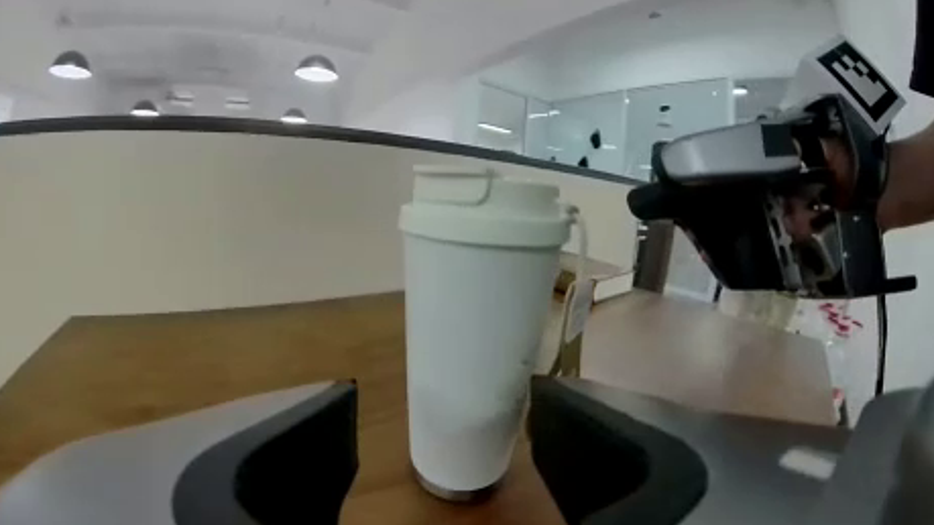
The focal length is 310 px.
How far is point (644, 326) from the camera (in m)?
0.449
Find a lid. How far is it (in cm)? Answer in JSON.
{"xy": [458, 204], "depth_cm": 12.6}
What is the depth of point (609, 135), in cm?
386.9
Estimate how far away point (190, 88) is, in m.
4.036
